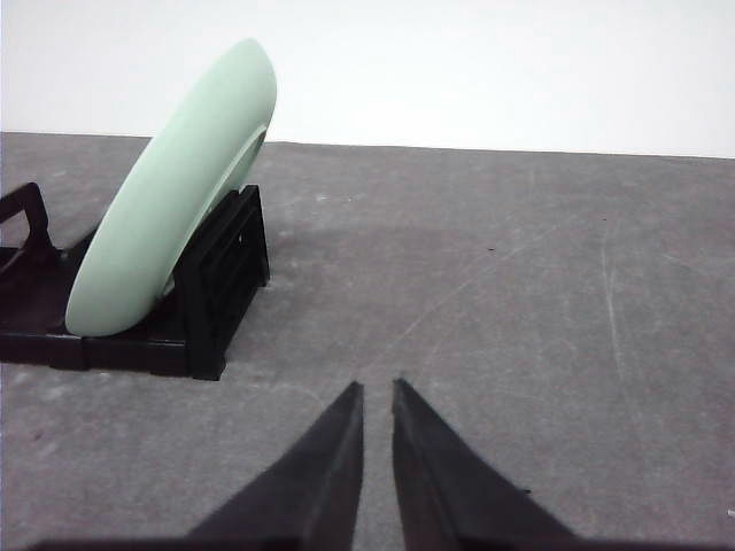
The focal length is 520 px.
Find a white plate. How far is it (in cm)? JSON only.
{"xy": [200, 157], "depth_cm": 23.8}
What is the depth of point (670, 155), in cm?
69.0
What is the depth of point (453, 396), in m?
0.300
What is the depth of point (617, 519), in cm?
23.4
